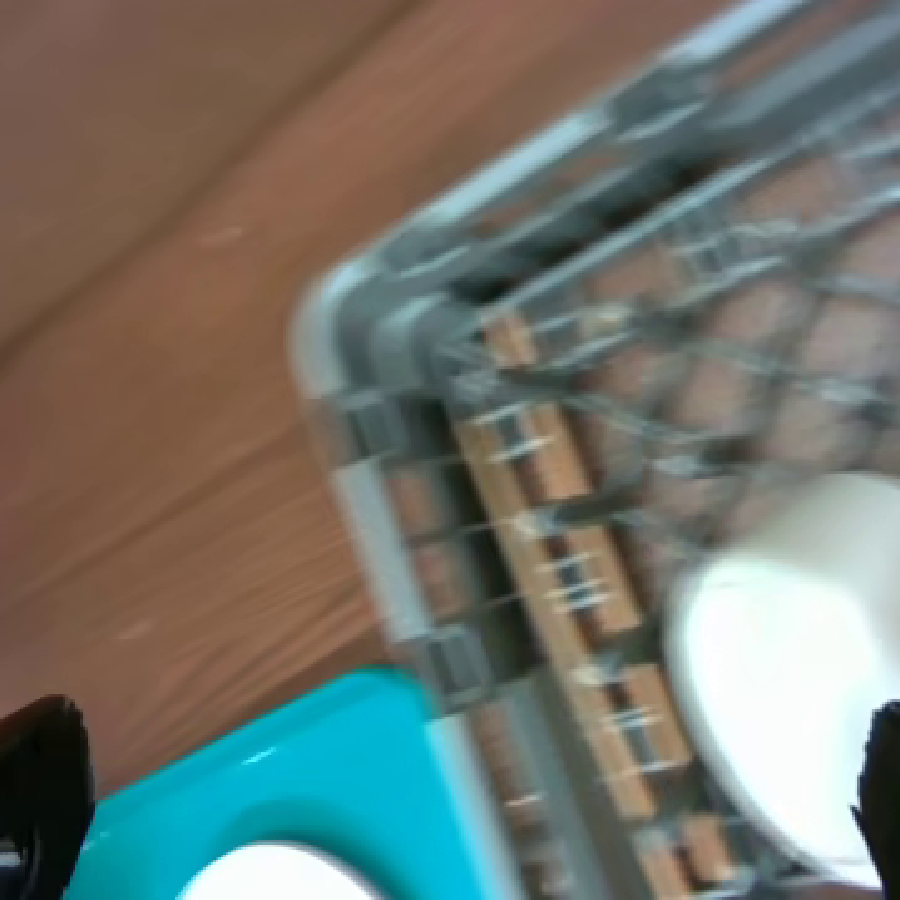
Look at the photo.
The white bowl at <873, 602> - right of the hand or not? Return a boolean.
true

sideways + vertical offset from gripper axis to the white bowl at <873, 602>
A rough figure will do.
right by 10 cm, down by 5 cm

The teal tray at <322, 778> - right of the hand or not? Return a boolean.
false

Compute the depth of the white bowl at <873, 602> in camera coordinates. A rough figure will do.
about 20 cm

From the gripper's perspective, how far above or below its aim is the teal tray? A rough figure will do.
down by 27 cm

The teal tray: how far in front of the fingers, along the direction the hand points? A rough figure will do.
about 25 cm

